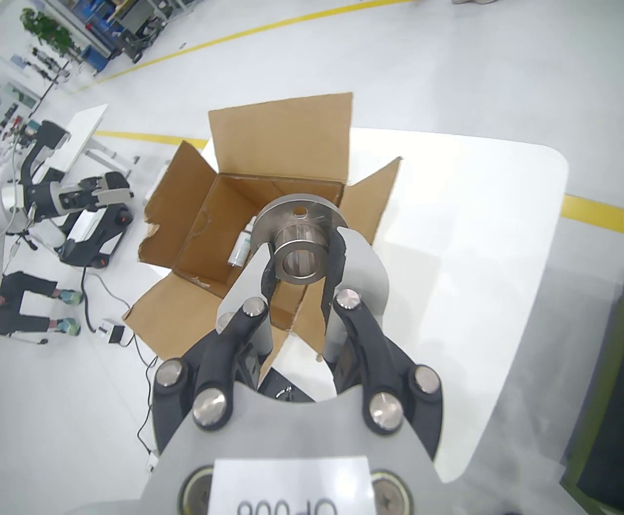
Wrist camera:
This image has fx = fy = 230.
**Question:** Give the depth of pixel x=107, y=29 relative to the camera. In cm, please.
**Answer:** Roughly 345.3 cm.

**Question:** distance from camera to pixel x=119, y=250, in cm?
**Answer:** Roughly 201.3 cm.

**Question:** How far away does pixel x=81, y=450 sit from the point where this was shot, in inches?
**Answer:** Roughly 56.3 in.

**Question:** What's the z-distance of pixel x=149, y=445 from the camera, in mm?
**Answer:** Roughly 1264 mm.

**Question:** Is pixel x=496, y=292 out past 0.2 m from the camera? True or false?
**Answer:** True.

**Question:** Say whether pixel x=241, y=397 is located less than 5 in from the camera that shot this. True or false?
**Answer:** True.

